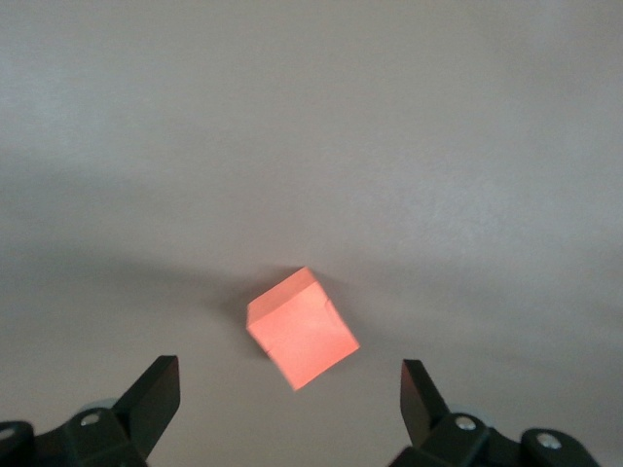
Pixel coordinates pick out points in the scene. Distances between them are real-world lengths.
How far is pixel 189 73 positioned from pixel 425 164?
8.26 inches

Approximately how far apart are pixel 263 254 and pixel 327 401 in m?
0.148

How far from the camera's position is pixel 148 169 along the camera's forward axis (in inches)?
11.77

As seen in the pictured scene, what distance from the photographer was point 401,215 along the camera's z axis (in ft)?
1.091

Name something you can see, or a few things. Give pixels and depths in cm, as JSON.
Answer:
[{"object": "orange block", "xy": [302, 327], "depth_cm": 27.1}]

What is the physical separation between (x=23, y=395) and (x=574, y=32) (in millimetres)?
566

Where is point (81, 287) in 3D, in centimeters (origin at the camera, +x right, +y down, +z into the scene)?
(-18.8, 4.0, 30.2)

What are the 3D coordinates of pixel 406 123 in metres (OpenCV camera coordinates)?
(0.079, -0.099, 0.324)

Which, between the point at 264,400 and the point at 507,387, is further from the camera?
the point at 507,387

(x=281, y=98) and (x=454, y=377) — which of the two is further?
(x=454, y=377)

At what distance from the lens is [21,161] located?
28.6cm

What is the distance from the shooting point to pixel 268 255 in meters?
0.320

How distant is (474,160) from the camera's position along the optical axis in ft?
1.105

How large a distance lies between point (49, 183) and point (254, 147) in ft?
0.529

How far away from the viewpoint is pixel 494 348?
0.361 meters

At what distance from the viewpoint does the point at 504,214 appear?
13.65 inches

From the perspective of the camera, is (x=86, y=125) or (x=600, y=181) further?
(x=600, y=181)

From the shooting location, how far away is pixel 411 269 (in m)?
0.340
